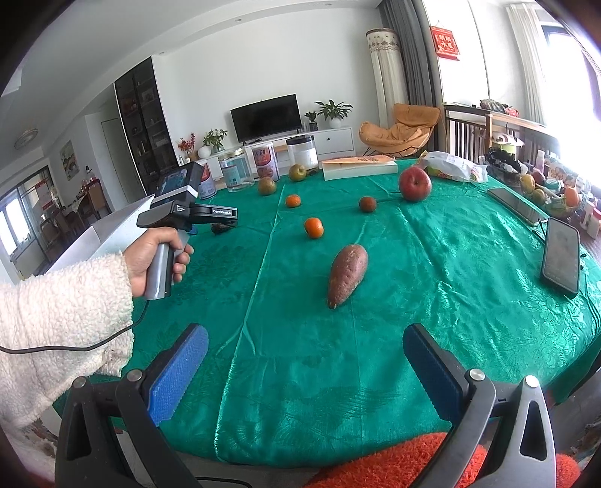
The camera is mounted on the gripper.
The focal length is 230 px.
Q1. Does reaching the red apple located at (414, 184) with the camera take a longer move than reaching the sweet potato located at (348, 274)? Format: JSON
A1. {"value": "yes"}

Q2. If this picture were rotated 90 degrees clockwise, which of the red apple located at (414, 184) or the sweet potato located at (348, 274) would be further left? Format: JSON
A2. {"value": "the sweet potato"}

